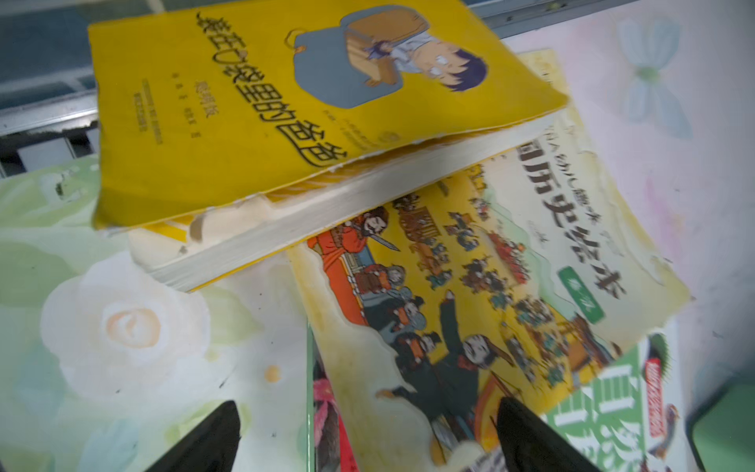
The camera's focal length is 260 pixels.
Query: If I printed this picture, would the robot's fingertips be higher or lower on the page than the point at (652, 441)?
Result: higher
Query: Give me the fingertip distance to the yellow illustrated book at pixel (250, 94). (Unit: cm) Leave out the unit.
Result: 13.1
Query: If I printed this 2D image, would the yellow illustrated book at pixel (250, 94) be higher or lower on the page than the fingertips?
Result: higher
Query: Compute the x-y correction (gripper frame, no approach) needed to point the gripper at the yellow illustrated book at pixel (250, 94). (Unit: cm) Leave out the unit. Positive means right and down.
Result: (-5.0, -9.6)
